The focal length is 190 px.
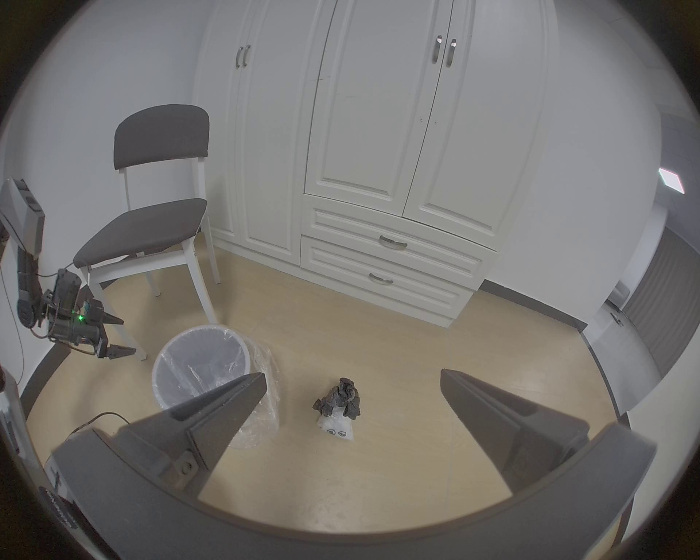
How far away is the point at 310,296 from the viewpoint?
35.40 inches

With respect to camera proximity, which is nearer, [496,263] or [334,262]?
[334,262]

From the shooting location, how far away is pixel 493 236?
1.905 feet

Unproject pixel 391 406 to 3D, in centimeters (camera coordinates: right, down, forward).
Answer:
(13.4, 41.0, 54.1)

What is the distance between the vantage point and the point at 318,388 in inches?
21.90

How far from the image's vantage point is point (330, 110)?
521 millimetres

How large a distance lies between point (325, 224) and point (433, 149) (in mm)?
488

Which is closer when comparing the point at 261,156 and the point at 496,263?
the point at 261,156

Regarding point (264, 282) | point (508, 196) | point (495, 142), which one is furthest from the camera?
point (264, 282)

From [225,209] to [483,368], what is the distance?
152.0cm

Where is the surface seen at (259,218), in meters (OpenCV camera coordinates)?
(-0.449, -0.305, 0.856)

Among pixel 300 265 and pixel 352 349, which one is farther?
pixel 300 265

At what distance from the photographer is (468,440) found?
0.450 meters

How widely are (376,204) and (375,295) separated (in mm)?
424

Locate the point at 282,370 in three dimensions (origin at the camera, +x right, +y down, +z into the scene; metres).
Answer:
(-0.231, 0.302, 0.580)

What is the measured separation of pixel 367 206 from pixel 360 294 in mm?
424

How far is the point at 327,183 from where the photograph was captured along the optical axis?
2.209ft

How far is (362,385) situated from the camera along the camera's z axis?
1.939ft

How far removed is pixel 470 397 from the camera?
0.063 metres

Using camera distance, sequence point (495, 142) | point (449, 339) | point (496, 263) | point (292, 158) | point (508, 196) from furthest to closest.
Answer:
point (496, 263) → point (449, 339) → point (292, 158) → point (508, 196) → point (495, 142)

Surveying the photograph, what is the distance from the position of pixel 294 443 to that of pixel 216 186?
1.188 m

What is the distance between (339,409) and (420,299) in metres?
0.573

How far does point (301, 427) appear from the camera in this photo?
446 mm
